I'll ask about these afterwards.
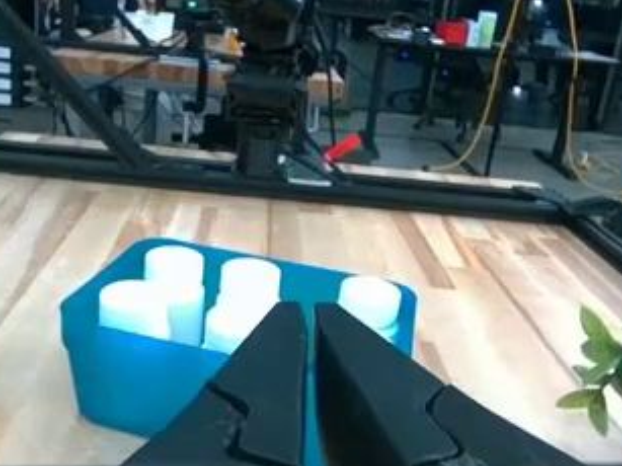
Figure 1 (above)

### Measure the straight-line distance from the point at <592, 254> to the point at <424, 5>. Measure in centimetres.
368.7 centimeters.

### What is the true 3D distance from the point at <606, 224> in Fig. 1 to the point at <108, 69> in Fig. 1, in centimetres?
125.8 centimeters.

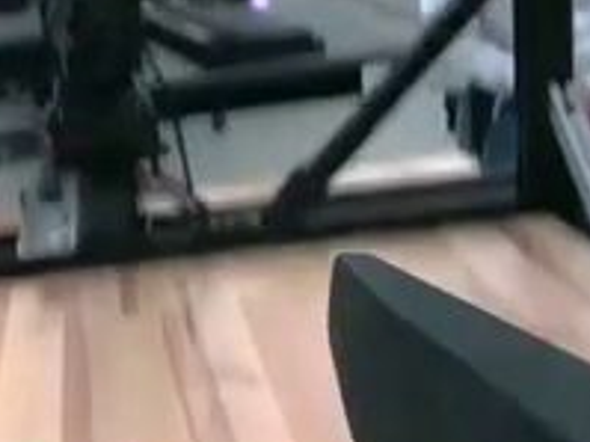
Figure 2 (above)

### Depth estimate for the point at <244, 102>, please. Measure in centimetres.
115.1 centimeters.

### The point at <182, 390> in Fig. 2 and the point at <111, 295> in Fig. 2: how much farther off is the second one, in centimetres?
12.7 centimeters.

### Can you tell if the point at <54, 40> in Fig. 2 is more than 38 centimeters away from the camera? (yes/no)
Yes.

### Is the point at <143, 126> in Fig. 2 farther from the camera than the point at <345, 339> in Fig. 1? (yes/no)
Yes.

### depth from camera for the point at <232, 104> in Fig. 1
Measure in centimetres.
71.8 centimeters.

